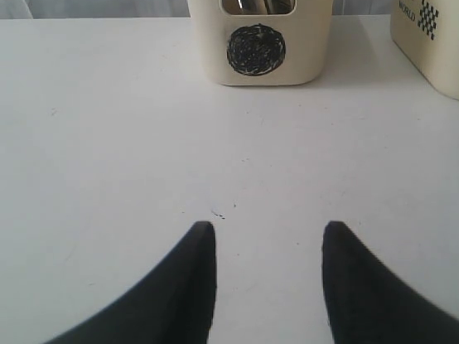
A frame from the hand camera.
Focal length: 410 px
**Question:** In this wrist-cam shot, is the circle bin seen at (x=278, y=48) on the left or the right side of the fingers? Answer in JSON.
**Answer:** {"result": "right"}

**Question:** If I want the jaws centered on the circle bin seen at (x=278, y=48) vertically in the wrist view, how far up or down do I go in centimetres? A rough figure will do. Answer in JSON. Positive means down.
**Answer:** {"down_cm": -1}

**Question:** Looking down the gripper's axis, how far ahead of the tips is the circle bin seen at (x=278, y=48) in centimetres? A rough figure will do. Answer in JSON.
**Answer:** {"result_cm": 37}

